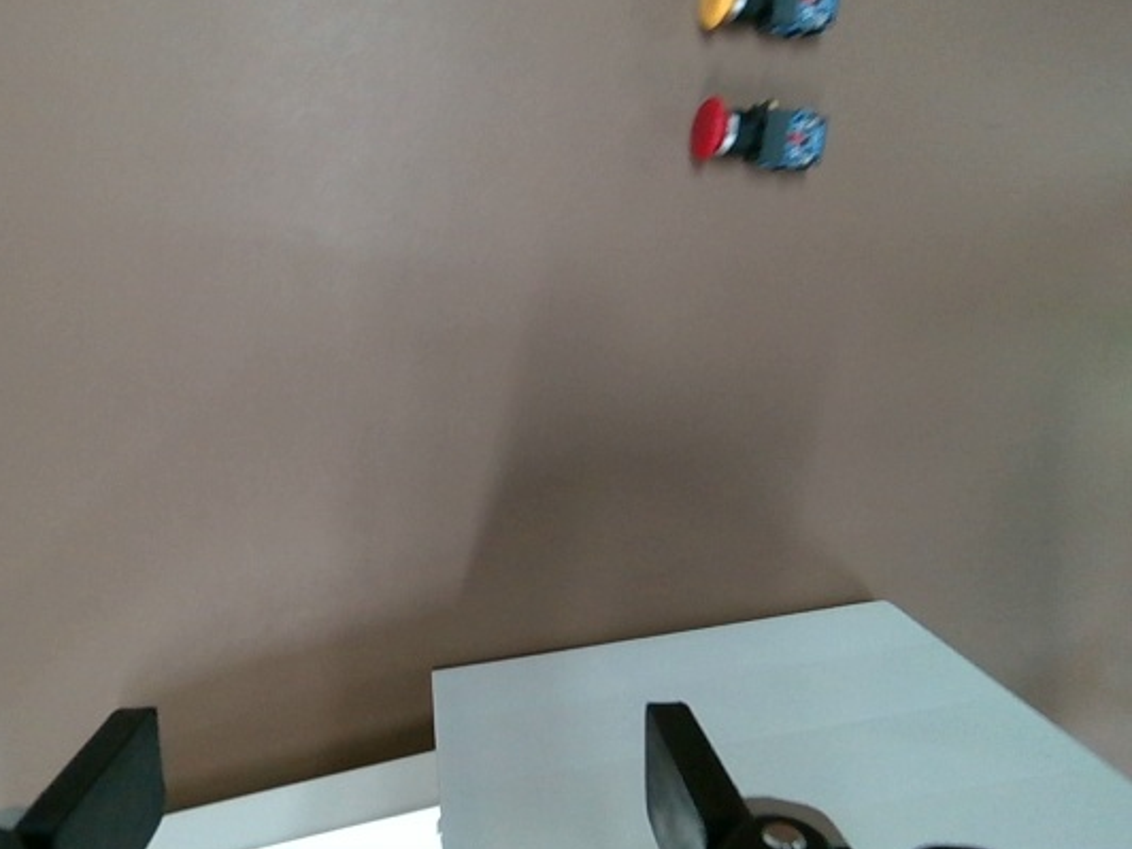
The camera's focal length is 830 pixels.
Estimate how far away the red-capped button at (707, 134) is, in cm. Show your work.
Real size ≈ 3.8 cm
Opposite edges: (702, 157), (717, 95)
Size in pixels = √((717 - 702)² + (157 - 95)²) = 64 px
Depth = focal length · real size / size in pixels = 830 · 3.8 / 64 = 49.3 cm
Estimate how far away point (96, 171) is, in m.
0.52
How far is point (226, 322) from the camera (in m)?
0.55
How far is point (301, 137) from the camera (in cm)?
52.3
